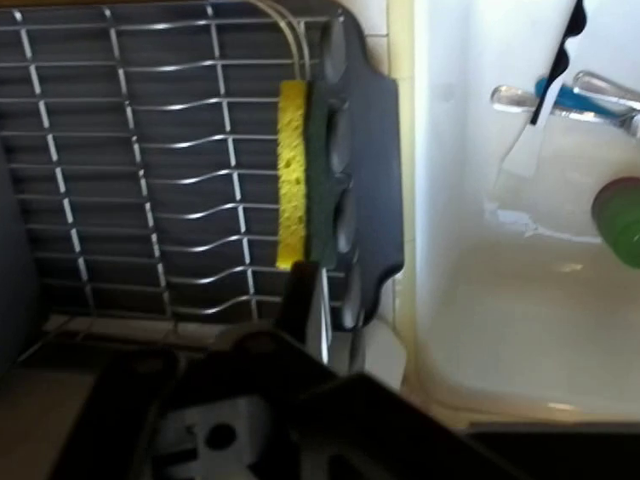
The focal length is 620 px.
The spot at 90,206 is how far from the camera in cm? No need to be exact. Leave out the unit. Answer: 58
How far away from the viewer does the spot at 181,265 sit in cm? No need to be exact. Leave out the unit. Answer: 58
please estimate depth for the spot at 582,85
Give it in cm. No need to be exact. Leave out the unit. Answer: 62
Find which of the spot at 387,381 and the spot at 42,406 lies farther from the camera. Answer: spot at 42,406
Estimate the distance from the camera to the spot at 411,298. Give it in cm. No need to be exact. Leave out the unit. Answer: 60
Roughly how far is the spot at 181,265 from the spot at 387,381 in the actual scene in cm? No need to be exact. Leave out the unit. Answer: 21
